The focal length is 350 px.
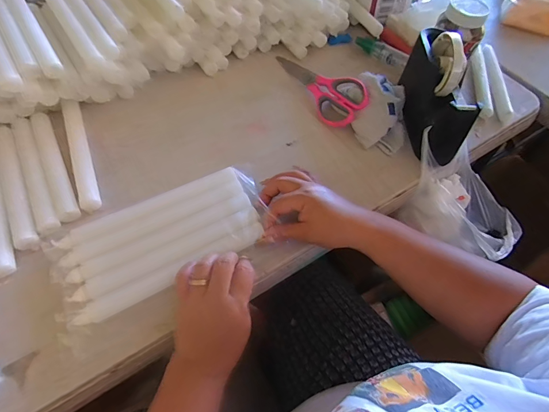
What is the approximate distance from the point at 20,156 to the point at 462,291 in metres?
0.55

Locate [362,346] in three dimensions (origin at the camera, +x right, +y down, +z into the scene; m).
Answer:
(0.124, 0.194, 0.491)

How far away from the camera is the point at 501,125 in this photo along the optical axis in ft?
1.78

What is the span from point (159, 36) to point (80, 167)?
219 millimetres

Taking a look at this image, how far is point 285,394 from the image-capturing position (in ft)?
1.65

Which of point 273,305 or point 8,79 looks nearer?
point 8,79

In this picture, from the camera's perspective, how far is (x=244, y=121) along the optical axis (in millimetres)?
538

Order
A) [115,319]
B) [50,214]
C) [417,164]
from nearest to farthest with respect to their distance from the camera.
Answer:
[115,319] < [50,214] < [417,164]

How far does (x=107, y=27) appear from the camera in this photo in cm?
50.2

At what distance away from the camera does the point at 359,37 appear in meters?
0.64

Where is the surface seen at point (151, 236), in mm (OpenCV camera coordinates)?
(-139, 34, 418)

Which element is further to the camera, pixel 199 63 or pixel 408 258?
pixel 199 63

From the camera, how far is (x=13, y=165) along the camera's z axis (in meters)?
0.46

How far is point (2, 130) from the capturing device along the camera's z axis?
0.50 meters

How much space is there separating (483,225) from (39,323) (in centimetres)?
59.7

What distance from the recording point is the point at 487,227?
1.776ft

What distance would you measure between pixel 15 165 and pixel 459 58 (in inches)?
22.65

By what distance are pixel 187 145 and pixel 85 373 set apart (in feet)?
0.95

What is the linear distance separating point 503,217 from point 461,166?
0.11m

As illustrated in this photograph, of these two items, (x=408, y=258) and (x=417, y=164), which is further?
(x=417, y=164)

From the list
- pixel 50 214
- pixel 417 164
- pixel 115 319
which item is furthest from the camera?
pixel 417 164

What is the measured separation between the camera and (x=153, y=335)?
377 millimetres

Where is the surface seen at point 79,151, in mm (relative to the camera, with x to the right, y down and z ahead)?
(-253, -72, 481)
